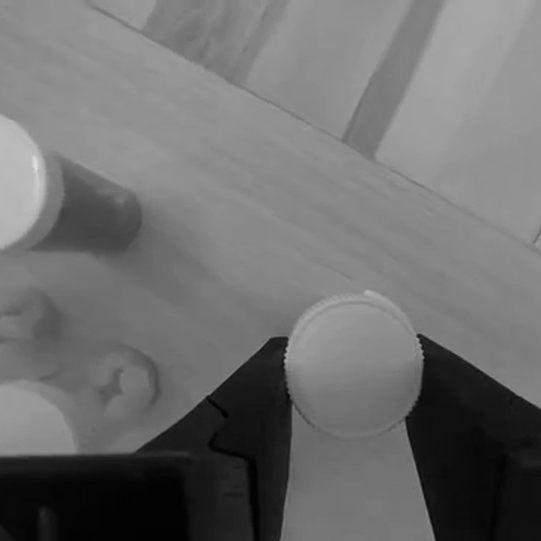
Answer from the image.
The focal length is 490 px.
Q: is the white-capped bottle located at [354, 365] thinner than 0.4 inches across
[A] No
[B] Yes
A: [A]
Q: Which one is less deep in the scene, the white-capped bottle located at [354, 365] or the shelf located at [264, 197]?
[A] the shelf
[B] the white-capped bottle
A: [B]
